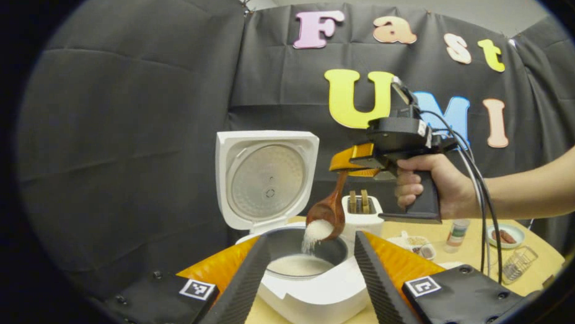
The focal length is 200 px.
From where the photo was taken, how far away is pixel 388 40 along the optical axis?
0.781 metres

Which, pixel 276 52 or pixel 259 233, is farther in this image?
pixel 276 52

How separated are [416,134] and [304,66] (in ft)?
3.032

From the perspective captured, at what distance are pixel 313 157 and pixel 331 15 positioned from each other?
1.035 m

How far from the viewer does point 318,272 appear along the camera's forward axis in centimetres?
46.4

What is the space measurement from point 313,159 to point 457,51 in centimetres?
116.2

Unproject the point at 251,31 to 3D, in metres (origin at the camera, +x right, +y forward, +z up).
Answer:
(-0.255, 0.972, 0.917)

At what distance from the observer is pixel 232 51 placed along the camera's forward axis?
0.933m

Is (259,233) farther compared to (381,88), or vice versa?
(381,88)

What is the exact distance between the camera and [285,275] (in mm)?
334

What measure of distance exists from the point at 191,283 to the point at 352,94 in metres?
0.988

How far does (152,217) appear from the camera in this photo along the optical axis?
639 millimetres

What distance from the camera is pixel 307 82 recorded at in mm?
931

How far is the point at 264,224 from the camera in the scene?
498 mm

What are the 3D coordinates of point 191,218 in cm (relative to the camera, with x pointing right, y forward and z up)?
(-45.6, 81.7, -30.0)

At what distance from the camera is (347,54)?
86.3 cm

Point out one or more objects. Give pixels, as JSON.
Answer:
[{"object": "open rice cooker", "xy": [307, 288]}]

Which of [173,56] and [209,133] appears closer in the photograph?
[173,56]
